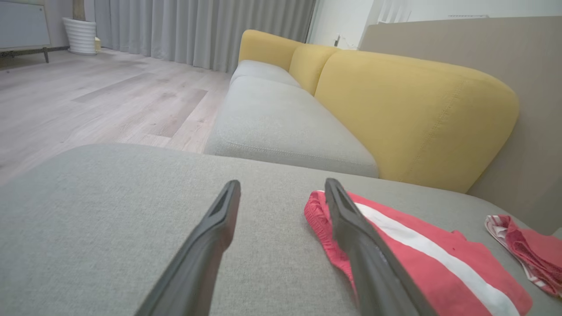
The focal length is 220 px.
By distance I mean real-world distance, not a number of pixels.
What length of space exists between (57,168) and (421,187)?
0.738 meters

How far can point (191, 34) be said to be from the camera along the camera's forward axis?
3.148 meters

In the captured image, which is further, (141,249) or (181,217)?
(181,217)

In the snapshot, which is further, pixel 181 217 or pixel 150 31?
pixel 150 31

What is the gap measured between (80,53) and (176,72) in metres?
1.124

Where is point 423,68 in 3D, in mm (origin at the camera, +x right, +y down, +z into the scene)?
(469, -327, 690)

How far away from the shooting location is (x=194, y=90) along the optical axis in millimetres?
2139

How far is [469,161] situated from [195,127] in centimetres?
139.5

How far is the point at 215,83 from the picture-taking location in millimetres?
2643

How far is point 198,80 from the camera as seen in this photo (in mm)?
2581

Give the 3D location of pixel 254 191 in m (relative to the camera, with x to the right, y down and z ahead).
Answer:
(-0.042, 0.039, 0.348)

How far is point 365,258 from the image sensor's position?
66mm

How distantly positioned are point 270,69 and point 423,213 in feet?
6.533

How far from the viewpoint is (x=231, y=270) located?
22.4 cm

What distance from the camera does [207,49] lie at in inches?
128.07

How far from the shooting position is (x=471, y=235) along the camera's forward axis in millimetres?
376

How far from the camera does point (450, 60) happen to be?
0.899m

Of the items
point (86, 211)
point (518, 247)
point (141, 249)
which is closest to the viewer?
point (141, 249)

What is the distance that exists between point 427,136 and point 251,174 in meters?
0.539

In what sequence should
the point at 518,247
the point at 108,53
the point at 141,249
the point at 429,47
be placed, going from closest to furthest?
1. the point at 141,249
2. the point at 518,247
3. the point at 429,47
4. the point at 108,53

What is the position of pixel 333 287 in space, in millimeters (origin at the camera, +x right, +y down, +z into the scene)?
(57, 131, 232)

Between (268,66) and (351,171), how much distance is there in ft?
6.531

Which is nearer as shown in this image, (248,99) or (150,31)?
(248,99)
